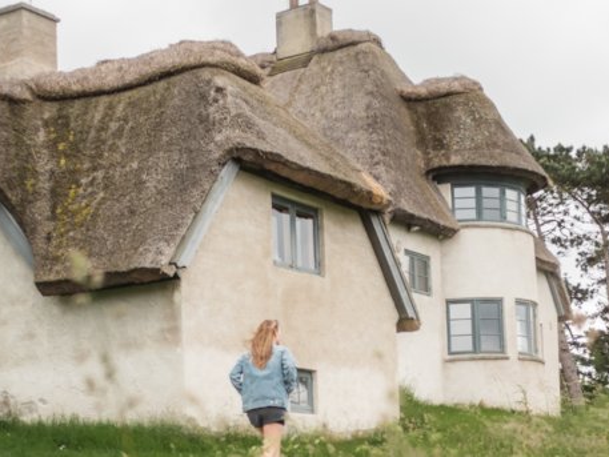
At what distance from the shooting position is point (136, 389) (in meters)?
12.1

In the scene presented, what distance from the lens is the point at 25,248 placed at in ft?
42.1

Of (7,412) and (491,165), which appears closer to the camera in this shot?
(7,412)

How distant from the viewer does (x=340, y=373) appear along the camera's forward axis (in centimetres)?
1453

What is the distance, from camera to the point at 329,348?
14.4m

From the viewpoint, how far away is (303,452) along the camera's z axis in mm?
10922

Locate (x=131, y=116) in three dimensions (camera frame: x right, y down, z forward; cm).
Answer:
(-242, -156, 1386)

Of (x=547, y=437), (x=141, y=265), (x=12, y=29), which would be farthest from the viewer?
(x=12, y=29)

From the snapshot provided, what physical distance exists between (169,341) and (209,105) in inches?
129

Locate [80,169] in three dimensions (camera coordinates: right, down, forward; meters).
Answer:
(-3.03, -0.79, 13.43)

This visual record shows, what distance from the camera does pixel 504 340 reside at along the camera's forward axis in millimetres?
21490

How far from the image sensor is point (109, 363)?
292 centimetres

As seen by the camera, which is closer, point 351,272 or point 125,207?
point 125,207

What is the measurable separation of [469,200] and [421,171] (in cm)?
138

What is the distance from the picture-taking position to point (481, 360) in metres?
21.3

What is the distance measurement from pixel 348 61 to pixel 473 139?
3.41 m

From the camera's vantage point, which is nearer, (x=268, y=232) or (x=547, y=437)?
(x=547, y=437)

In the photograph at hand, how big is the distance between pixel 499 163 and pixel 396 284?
687 centimetres

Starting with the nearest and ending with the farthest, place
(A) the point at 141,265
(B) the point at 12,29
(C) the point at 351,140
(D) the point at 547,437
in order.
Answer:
1. (D) the point at 547,437
2. (A) the point at 141,265
3. (B) the point at 12,29
4. (C) the point at 351,140

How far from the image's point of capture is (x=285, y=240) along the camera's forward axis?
14.1 metres

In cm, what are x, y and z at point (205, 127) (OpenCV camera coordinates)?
(-128, -132, 1291)

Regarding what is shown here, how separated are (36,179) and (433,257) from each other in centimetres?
1049

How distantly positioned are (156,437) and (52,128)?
518 cm
